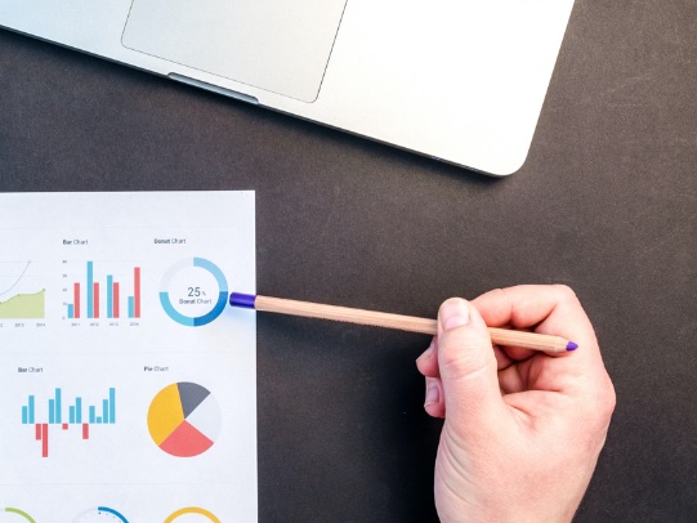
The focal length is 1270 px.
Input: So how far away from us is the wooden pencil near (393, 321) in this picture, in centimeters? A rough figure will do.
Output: 62 cm.
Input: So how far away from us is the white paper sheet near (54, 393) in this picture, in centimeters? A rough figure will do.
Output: 66 cm.
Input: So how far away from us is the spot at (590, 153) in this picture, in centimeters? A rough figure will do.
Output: 66 cm.
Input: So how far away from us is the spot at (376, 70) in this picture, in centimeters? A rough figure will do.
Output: 63 cm.
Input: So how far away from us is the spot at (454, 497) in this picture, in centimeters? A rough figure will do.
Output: 62 cm.
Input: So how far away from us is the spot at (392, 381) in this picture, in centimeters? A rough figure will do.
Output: 66 cm.
